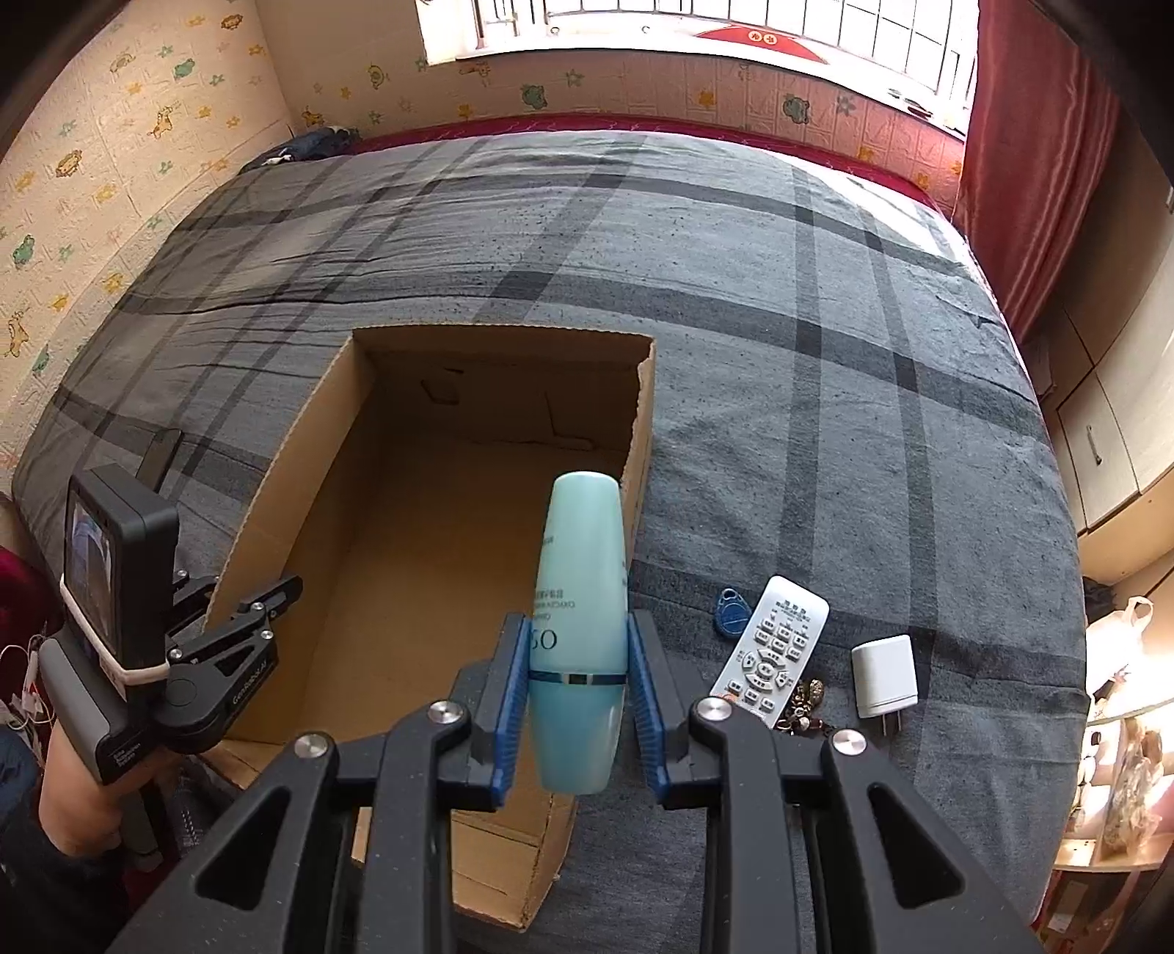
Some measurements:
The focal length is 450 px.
[INFO] the light blue bottle physical width (cm): 2.4
[INFO] range to the bed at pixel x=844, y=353 (cm): 38.2
[INFO] the cardboard box depth from viewpoint (cm): 35.4
[INFO] camera-to-light blue bottle distance (cm): 10.8
[INFO] Euclidean distance the bed to the light blue bottle at pixel x=582, y=632 (cm): 42.7
